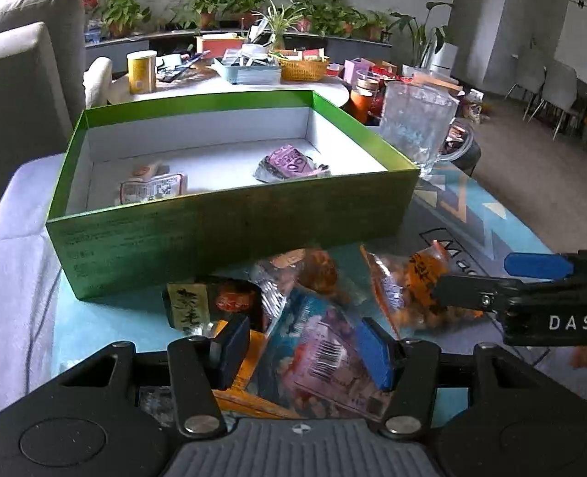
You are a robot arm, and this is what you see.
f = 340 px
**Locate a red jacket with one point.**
This photo doesn't show any red jacket.

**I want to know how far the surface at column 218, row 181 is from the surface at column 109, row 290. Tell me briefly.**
Looks like 15.7 centimetres.

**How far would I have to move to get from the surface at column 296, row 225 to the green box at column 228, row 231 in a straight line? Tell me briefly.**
~4.8 centimetres

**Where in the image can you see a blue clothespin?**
I can't find the blue clothespin in this picture.

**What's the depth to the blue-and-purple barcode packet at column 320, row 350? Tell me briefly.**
Maybe 13.9 centimetres.

